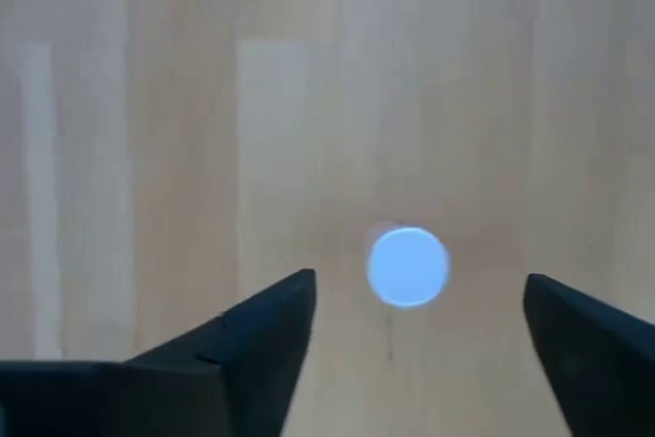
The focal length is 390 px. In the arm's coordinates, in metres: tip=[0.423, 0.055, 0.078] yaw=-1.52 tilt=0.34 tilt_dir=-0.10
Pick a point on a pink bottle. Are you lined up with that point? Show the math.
Pink bottle: pixel (408, 267)
Spot straight below the gripper: (412, 278)
Offset right in the picture ≈ -0.001 m
Offset up in the picture ≈ 0.004 m
Picture right, in the arm's axes = (cos(yaw), sin(yaw)) = (cos(-1.52), sin(-1.52)) = (0.051, -0.999)
Picture up, in the arm's axes = (-sin(yaw), cos(yaw)) = (0.999, 0.051)
Move = offset right × picture right + offset up × picture up = -0.001 × (0.051, -0.999) + 0.004 × (0.999, 0.051) = (0.004, 0.001) m
Goal = tip + move = (0.423, 0.055) + (0.004, 0.001) = (0.427, 0.056) m
Length of the move = √(0.004² + 0.001²) = 0.004 m
Lined up (within 0.02 m)? 0.004 < 0.02, so yes
